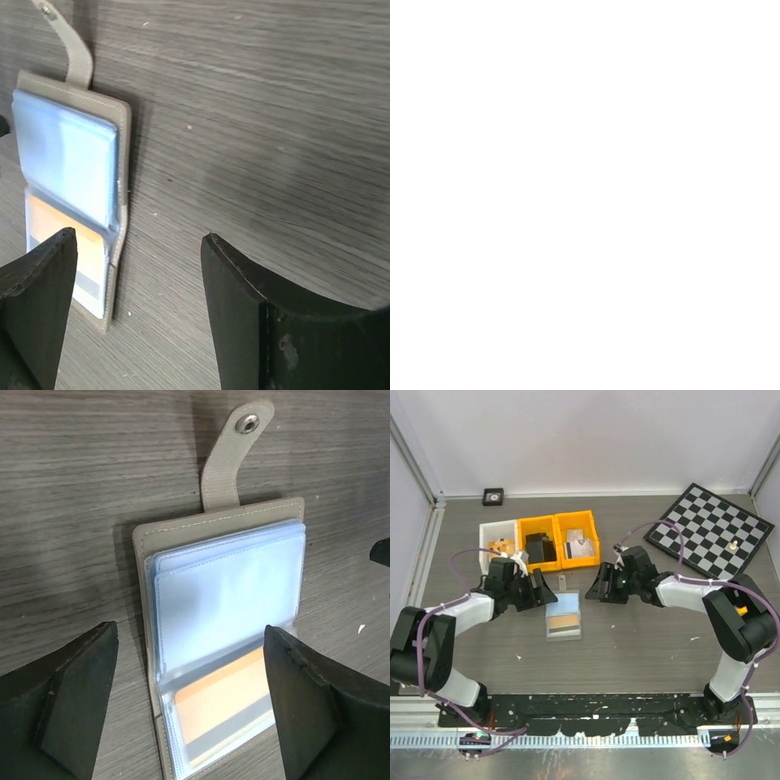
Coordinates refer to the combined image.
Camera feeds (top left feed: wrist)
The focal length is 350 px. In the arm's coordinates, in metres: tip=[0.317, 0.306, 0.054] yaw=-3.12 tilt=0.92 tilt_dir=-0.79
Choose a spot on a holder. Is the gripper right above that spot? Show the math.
Holder: at (72, 179)
Going straight down, the gripper lands at: (191, 215)
Gap right in the image ≈ -0.077 m
Gap up in the image ≈ 0.009 m
Image right, in the arm's axes = (cos(yaw), sin(yaw)) = (cos(-3.12), sin(-3.12)) = (-1.000, -0.022)
Image up, in the arm's axes = (-sin(yaw), cos(yaw)) = (0.022, -1.000)
Move = gap right · image right + gap up · image up = -0.077 · (-1.000, -0.022) + 0.009 · (0.022, -1.000) = (0.077, -0.007) m
Target = tip + move = (0.317, 0.306) + (0.077, -0.007) = (0.394, 0.299) m
Distance to move = √(0.077² + (-0.007)²) = 0.077 m
Lined up (within 0.02 m)? 0.077 ≥ 0.02, so no
